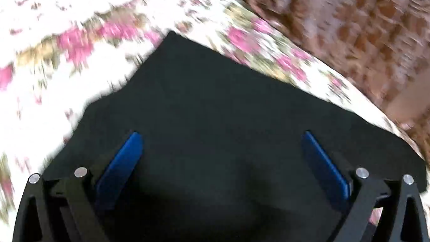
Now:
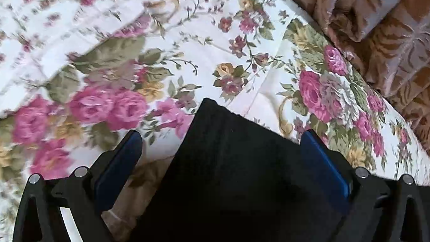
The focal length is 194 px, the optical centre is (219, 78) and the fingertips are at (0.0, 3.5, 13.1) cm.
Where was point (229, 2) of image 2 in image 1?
out of view
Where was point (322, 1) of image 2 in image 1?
out of view
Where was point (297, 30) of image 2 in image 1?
[231, 8]
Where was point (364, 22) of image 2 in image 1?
out of view
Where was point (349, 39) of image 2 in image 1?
[273, 13]
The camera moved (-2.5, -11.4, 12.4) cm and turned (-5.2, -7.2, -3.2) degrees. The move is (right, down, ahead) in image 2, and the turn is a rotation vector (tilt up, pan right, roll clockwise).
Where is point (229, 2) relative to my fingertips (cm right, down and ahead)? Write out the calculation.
Match in image 1: out of view, so can't triangulate
Depth by eye ≈ 22.5 cm
Right of the camera ≈ 1.3 cm
Down from the camera ≈ -9.3 cm
Offset = (right, down, depth) − fingertips = (1.3, -9.3, 22.5) − (0.0, 3.5, 13.1) = (1.3, -12.8, 9.4) cm
Would closing now pinch that exact spot? no
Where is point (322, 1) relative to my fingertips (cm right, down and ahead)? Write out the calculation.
Match in image 1: out of view, so can't triangulate
Depth by eye ≈ 23.1 cm
Right of the camera ≈ 14.6 cm
Down from the camera ≈ -10.9 cm
Offset = (right, down, depth) − fingertips = (14.6, -10.9, 23.1) − (0.0, 3.5, 13.1) = (14.6, -14.4, 10.0) cm
Would closing now pinch that exact spot? no
